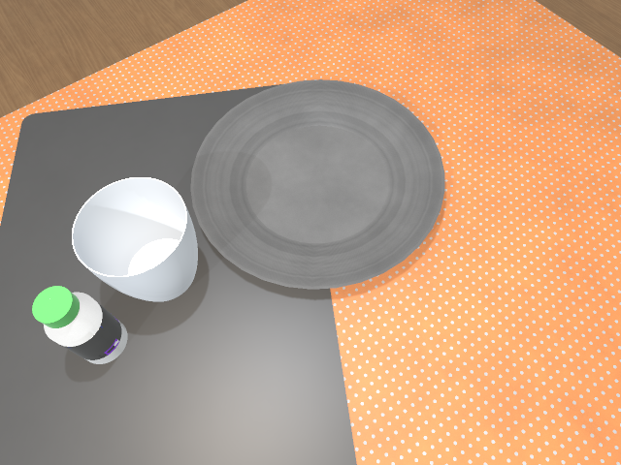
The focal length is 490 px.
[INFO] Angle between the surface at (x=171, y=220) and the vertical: 12°
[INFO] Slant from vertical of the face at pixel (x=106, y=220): 5°
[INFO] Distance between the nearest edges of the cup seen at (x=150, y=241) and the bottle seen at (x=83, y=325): 15mm
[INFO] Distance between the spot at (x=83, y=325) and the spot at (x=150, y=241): 128mm
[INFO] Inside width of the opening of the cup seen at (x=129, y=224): 93mm
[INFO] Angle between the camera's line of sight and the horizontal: 61°
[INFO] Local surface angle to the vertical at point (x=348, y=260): 73°
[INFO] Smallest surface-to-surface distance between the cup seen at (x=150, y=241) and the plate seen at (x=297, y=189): 14mm
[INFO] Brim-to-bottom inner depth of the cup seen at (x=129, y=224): 88mm
